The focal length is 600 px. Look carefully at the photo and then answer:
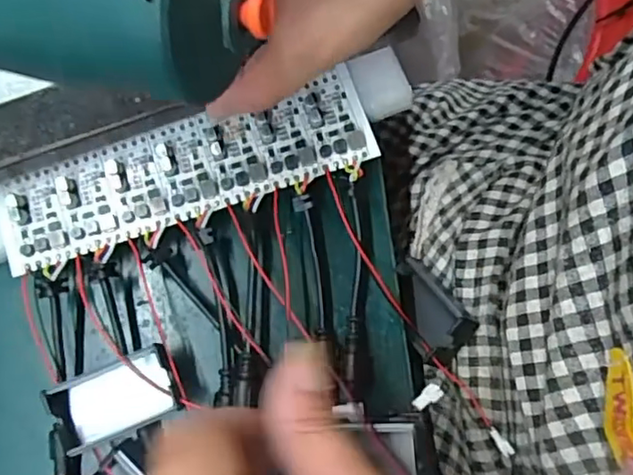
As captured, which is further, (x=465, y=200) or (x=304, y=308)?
(x=465, y=200)

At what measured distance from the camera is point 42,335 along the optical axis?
0.819ft

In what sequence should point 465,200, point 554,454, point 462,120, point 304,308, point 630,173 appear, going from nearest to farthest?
point 630,173
point 554,454
point 304,308
point 465,200
point 462,120

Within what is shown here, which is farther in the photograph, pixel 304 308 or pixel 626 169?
pixel 304 308

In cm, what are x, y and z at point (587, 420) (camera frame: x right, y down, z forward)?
(9.5, 6.5, 21.7)

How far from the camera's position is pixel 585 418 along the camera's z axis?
0.714ft

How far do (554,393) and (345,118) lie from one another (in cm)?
14.5

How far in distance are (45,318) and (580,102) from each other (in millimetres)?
267

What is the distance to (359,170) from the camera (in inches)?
10.61

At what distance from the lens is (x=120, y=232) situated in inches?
10.35

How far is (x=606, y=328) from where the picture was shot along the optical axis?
20.9 cm

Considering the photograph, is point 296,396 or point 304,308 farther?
point 304,308

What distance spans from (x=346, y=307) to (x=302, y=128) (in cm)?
8.6

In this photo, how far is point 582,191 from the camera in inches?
8.52

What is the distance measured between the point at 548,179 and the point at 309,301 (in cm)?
11.6

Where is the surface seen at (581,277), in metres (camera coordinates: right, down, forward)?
(0.093, 0.014, 0.216)

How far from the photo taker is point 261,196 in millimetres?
269

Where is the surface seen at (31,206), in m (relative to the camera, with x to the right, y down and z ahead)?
(-0.130, -0.014, 0.263)

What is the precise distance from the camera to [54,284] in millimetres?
254

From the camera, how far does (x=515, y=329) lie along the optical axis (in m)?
0.25

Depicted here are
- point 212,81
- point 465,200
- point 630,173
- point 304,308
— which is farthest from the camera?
point 465,200

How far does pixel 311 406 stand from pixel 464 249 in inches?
6.12
